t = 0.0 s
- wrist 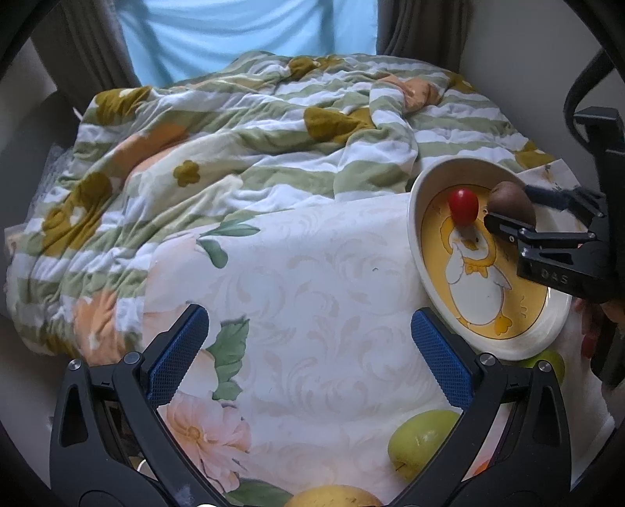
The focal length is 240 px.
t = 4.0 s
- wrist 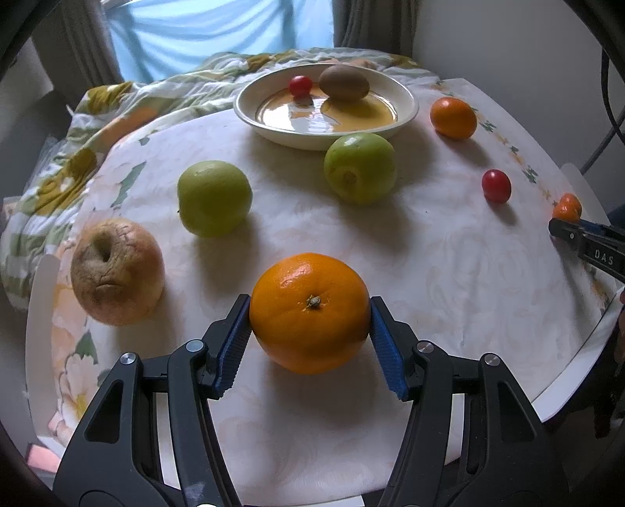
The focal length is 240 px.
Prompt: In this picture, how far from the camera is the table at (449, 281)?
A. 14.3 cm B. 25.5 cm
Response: A

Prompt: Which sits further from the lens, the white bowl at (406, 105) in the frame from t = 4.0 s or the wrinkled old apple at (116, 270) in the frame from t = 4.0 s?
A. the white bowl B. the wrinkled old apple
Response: A

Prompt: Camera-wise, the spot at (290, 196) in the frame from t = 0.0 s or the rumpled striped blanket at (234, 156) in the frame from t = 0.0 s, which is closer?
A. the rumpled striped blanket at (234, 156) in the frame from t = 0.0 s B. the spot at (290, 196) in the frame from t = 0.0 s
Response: B

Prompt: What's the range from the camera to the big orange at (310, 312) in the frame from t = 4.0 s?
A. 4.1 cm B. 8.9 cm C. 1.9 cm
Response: B

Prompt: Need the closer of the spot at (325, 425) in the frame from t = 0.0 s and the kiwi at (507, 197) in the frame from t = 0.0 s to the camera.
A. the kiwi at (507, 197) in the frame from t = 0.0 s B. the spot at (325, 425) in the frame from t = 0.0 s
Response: B

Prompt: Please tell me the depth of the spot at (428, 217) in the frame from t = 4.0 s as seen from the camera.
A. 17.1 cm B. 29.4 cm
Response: A

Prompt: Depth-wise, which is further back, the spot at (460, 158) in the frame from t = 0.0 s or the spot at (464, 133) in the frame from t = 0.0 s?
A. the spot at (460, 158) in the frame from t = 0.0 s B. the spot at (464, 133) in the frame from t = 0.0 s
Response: B

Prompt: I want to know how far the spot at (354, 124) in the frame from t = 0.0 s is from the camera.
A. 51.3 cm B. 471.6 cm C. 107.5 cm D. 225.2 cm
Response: A

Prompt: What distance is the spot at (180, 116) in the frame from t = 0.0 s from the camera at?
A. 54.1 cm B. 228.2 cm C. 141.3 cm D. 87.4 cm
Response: A

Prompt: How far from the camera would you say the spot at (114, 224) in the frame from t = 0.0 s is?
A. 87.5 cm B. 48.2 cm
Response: B

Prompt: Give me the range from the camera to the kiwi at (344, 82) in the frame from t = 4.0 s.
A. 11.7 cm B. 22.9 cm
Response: B

